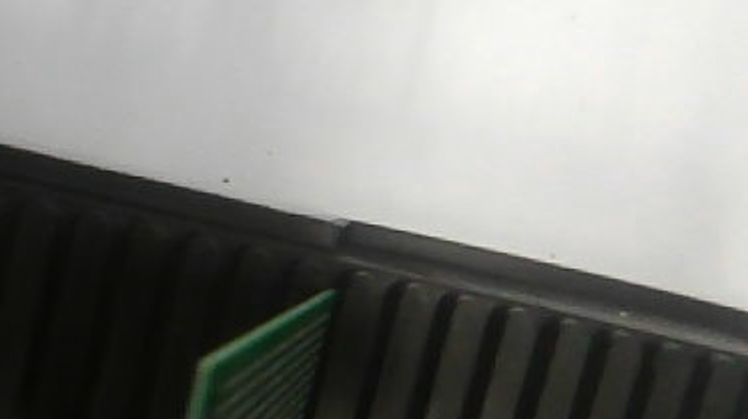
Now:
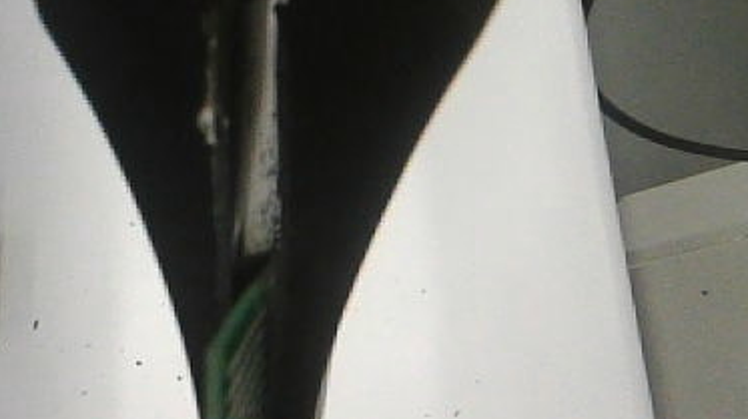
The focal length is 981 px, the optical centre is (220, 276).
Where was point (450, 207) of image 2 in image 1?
out of view
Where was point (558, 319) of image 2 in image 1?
out of view
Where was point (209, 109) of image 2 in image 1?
moved
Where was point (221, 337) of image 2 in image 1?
moved
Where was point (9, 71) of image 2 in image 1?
out of view
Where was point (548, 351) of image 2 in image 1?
out of view
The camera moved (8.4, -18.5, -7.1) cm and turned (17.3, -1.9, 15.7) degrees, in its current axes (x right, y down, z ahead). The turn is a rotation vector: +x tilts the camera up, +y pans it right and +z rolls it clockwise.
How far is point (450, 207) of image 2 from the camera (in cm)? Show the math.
In image 1: out of view, so can't triangulate
Depth by eye ≈ 33.4 cm
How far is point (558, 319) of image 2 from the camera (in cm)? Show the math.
In image 1: out of view, so can't triangulate
Depth by eye ≈ 32.4 cm
